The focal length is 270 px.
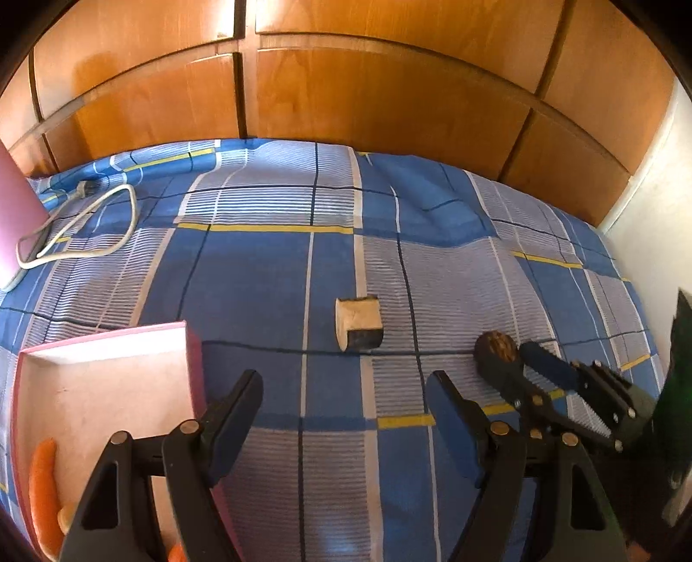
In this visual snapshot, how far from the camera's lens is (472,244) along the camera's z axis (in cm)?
22.5

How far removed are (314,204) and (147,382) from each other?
0.199 metres

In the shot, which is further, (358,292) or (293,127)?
(293,127)

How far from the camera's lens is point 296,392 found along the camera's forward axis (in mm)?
152

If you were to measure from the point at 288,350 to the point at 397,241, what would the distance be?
13.6 cm

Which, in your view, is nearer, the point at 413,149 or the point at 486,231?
the point at 486,231

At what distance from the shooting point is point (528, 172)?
32.4 cm

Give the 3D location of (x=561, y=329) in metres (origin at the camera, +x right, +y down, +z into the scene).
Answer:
(0.224, 0.030, 0.204)

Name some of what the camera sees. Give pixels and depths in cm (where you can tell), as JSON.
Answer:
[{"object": "cloth", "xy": [260, 277], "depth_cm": 19.3}, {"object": "fruit", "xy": [498, 346], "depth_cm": 16.1}, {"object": "carrot", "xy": [43, 489]}]

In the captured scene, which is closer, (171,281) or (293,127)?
(171,281)

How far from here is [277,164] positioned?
0.876ft

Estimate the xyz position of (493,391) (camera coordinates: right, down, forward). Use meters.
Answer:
(0.110, 0.067, 0.165)

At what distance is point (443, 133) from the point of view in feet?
0.945

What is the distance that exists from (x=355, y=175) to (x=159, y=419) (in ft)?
0.869

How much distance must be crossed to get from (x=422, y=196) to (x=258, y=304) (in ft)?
0.661

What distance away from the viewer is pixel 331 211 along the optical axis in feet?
0.756

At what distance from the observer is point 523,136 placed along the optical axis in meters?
0.272

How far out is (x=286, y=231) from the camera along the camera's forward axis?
21.9cm
